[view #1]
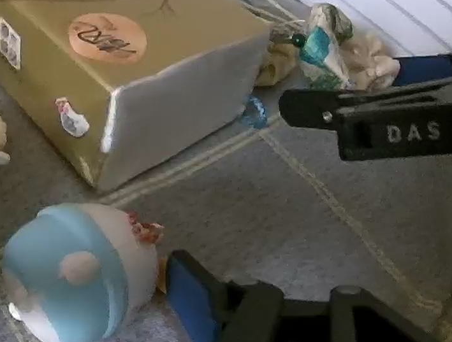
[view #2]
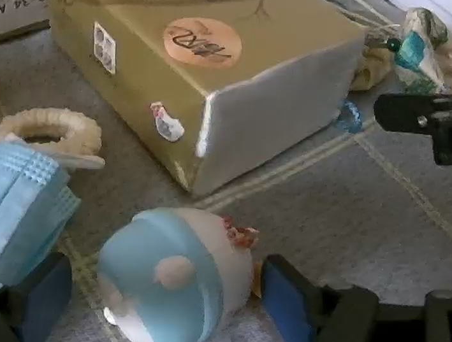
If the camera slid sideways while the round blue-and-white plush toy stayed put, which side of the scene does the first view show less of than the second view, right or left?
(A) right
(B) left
(B) left
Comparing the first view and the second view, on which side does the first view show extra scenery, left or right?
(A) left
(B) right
(B) right
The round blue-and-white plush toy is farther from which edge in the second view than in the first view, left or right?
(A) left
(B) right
(A) left
